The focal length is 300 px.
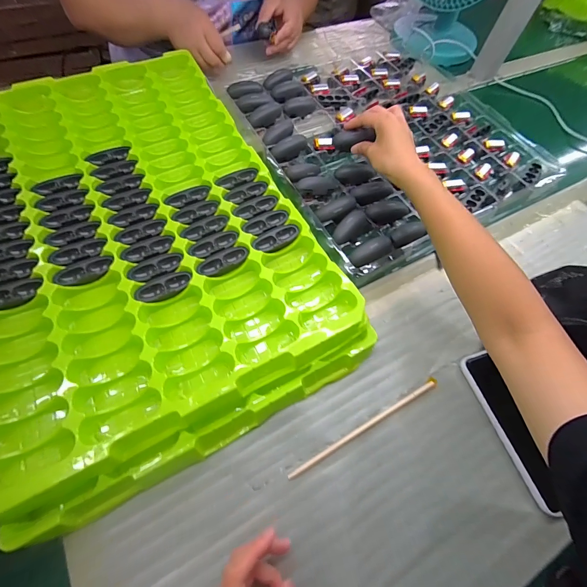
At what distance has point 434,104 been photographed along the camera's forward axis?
0.58 metres

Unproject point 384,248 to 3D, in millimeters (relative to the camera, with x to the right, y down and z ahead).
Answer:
(123, -60, 405)

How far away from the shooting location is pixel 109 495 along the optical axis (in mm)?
278

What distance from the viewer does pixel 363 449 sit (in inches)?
12.66

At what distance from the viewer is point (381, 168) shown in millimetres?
390

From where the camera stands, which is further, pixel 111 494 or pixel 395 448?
pixel 395 448

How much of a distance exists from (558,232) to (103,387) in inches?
25.96

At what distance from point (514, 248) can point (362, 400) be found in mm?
338

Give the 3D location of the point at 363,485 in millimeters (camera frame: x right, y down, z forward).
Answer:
(71, 195, 306)

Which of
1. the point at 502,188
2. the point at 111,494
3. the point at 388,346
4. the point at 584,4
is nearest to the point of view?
the point at 111,494

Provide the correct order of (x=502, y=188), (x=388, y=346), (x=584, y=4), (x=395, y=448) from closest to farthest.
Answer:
1. (x=395, y=448)
2. (x=388, y=346)
3. (x=502, y=188)
4. (x=584, y=4)

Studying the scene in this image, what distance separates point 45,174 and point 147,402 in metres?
0.36

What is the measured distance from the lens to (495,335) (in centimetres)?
27.3

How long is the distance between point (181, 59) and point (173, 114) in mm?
123

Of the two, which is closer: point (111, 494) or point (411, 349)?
point (111, 494)

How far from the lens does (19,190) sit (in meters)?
0.40

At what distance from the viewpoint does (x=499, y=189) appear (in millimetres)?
492

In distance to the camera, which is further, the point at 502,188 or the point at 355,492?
the point at 502,188

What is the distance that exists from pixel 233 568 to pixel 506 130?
0.74m

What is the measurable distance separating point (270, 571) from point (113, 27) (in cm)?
86.2

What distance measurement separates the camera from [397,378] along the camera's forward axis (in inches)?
14.09

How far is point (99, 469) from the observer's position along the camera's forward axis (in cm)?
27.2

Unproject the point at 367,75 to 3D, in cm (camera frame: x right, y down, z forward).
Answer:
(14.7, -43.8, 60.4)
